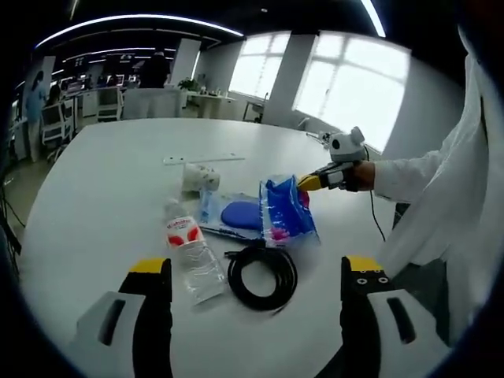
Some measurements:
Not the length, the width: how wide is the paper cup at <198, 177>? Reply in plain English.
The paper cup at <198, 177> has a width of 5.5 cm.
Checking: how far is the blue packet at <286, 216> from the paper cup at <198, 177>? Reply in plain English.
Going straight from the blue packet at <286, 216> to the paper cup at <198, 177> covers 19.3 cm.
